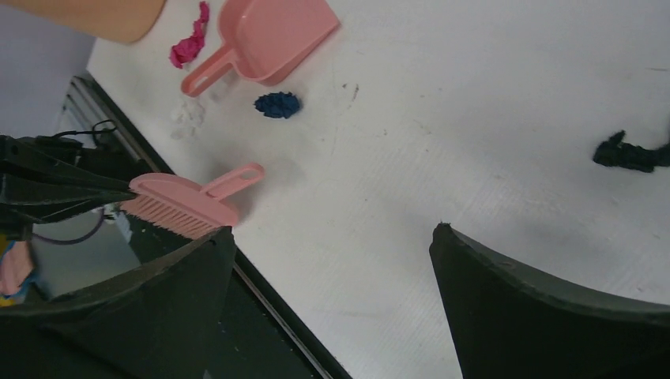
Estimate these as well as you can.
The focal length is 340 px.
the dark blue wad @ (276, 104) camera distance (centimetres):
38.3
estimated depth of the black wad @ (628, 153) (centimetres):
21.9
measured distance the dark blue wad @ (276, 104) to the black wad @ (628, 153) (centimetres):
31.3
the point at (412, 296) depth (from camera) (centimetres):
30.4
camera depth of the point at (325, 359) (centimetres):
35.1
